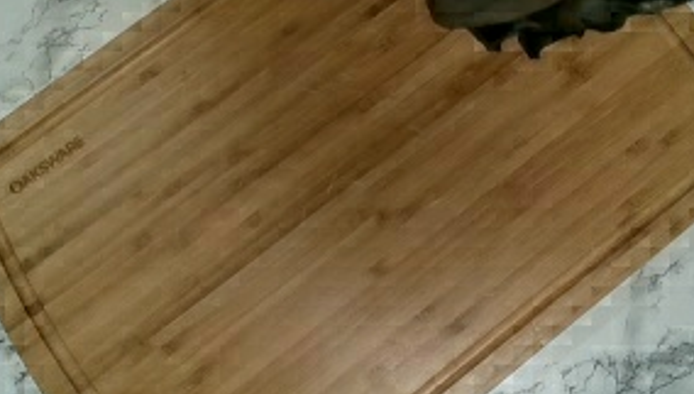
Q: distance between the bamboo cutting board located at (338, 214) and the point at (191, 30)? Answer in millimeters. A rough figure will do. Number only.
Answer: 144
Q: distance between the point at (460, 326) and the point at (577, 365)? Answer in millimeters. A rough figure will do. Number only.
Answer: 67
Q: distance between the point at (152, 285) and the point at (184, 353)? Answer in millimeters. A rough figure will do. Number only.
Answer: 42
